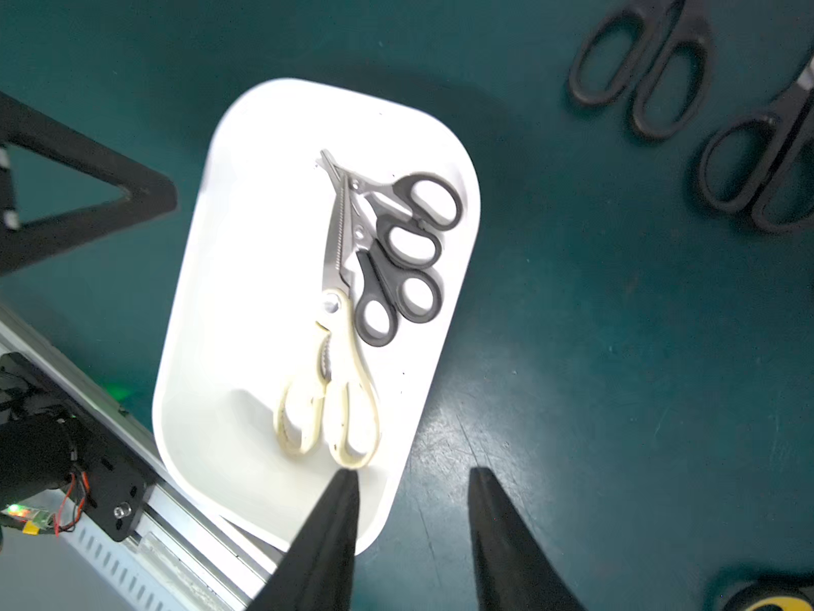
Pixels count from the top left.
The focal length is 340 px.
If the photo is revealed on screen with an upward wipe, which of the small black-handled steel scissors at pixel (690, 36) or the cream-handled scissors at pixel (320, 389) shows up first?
The cream-handled scissors.

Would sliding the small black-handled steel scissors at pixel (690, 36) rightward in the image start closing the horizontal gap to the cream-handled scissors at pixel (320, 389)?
No.

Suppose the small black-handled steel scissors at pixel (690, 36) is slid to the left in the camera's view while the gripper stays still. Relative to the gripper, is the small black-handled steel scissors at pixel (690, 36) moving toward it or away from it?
Toward it.

